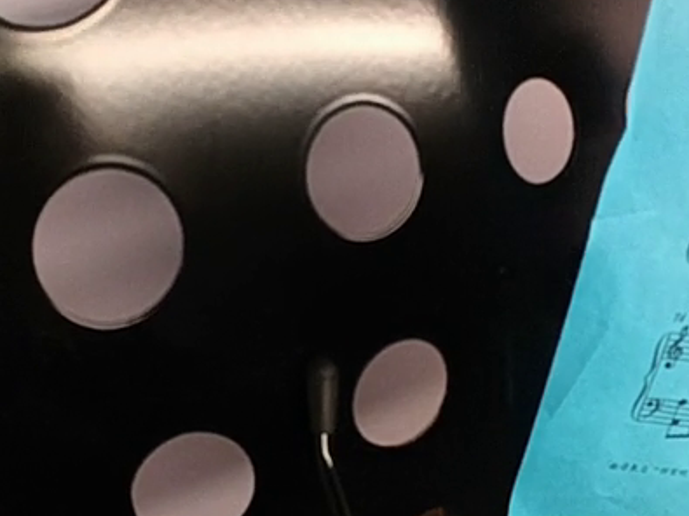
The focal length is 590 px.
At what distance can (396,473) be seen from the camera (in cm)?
11.5

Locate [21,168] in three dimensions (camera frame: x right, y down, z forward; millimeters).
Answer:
(-45, -13, 73)

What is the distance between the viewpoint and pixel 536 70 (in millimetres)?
113

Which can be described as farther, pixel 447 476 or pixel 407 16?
pixel 447 476

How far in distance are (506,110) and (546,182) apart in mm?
19

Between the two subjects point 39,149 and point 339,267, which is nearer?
point 39,149

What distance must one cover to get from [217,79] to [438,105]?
41 mm

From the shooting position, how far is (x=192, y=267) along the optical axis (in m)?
0.088

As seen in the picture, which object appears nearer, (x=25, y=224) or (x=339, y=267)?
(x=25, y=224)

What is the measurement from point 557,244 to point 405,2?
6.3cm

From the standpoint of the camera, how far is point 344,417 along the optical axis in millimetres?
106

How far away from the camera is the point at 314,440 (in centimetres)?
10.4

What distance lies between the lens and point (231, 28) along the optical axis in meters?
0.083

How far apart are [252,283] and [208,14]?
0.042 metres

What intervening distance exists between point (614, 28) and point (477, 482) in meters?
0.113

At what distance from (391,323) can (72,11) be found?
0.075 metres

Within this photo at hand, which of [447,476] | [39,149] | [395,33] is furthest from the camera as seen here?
[447,476]

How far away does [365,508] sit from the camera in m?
0.113

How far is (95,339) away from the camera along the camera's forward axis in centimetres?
8.3

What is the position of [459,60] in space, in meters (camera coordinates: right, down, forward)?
(0.021, -0.037, 0.103)

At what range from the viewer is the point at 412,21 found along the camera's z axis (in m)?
0.097

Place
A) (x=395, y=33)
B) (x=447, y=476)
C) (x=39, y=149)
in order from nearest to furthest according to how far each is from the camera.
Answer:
1. (x=39, y=149)
2. (x=395, y=33)
3. (x=447, y=476)

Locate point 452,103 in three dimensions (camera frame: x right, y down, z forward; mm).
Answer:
(20, -29, 105)
